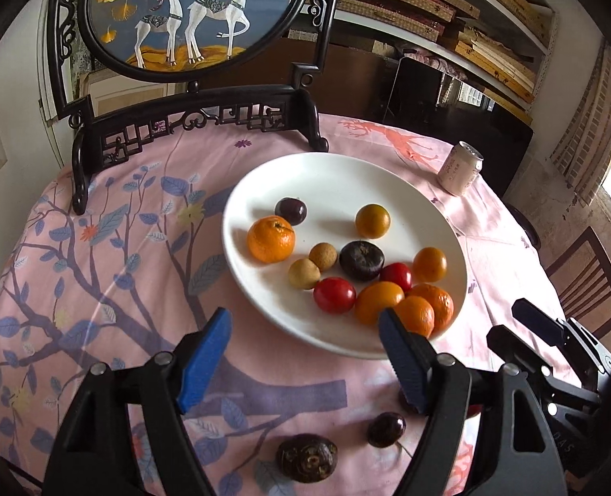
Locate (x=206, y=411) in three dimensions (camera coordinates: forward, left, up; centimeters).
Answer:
(13.4, 6.9, -11.6)

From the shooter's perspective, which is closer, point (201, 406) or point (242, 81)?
point (201, 406)

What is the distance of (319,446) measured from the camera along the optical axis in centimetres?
12.0

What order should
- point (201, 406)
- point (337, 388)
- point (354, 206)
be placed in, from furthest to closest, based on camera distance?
point (354, 206)
point (337, 388)
point (201, 406)

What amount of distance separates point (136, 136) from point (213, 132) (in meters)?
0.137

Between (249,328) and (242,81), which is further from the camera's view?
(242,81)

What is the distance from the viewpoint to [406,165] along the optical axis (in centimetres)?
40.3

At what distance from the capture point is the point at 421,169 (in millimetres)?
410

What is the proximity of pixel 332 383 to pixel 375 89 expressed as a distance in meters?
1.096

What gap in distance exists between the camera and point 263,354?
170 mm

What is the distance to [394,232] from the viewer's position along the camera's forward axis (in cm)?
27.6

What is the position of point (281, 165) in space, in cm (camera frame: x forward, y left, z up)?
(27.1, 2.7, 9.5)

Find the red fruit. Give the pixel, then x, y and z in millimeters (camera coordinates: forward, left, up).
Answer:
[334, 295], at (179, -22, -35)

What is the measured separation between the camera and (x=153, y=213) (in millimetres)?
232

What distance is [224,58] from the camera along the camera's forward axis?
24.5 cm

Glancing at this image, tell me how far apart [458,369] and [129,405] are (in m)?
0.206

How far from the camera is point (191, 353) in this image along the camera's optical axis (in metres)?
0.077

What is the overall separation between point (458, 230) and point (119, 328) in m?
0.419
